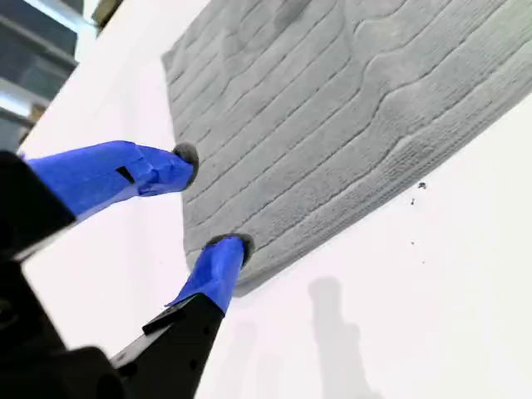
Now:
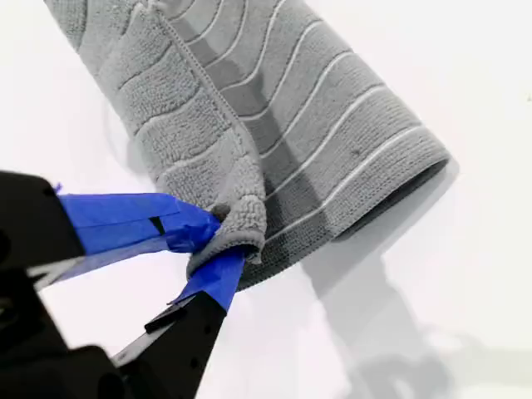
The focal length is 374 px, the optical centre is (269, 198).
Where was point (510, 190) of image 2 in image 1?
[380, 251]
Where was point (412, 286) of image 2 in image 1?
[295, 329]
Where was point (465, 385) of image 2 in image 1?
out of view
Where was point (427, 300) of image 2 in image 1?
[304, 344]
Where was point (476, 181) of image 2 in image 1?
[357, 240]
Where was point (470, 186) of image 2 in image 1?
[352, 244]
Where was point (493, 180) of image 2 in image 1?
[369, 241]
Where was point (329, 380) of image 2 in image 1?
out of view
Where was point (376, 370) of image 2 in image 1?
out of view
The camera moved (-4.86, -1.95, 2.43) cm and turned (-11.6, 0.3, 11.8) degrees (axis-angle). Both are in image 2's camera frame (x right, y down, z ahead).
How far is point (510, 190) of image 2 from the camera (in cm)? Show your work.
Match in image 1: (380, 251)
Lens distortion: small
Without the rotation = (380, 251) rotated by (11.6, -0.3, -11.8) degrees = (378, 152)
Disparity in x = 378 - 510 = -132 px
Pixels from centre = 378 - 269 = 109 px
Depth = (focal length × move right - pixels from centre × move ahead) / disparity = (374 × (-4.86) - 109 × 2.43) / (-132) = (-1817.64 - 264.87) / (-132) = -2082.51 / (-132) = 15.8 cm
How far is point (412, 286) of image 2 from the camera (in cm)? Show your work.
Match in image 1: (295, 329)
Lens distortion: small
Without the rotation = (295, 329) rotated by (11.6, -0.3, -11.8) degrees = (309, 242)
Disparity in x = 309 - 412 = -103 px
Pixels from centre = 309 - 269 = 40 px
Depth = (focal length × move right - pixels from centre × move ahead) / disparity = (374 × (-4.86) - 40 × 2.43) / (-103) = (-1817.64 - 97.2) / (-103) = -1914.84 / (-103) = 18.6 cm
